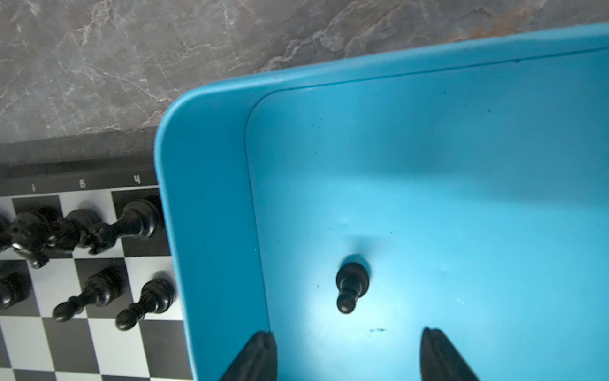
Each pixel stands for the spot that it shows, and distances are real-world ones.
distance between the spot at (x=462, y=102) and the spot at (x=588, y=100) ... 45 millimeters.
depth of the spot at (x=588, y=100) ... 104 millimeters.
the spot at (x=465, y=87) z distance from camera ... 116 millimeters.
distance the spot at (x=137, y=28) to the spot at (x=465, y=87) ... 155 millimeters.
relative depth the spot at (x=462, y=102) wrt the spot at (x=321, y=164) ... -25 millimeters.
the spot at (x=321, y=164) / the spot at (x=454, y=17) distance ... 79 millimeters.
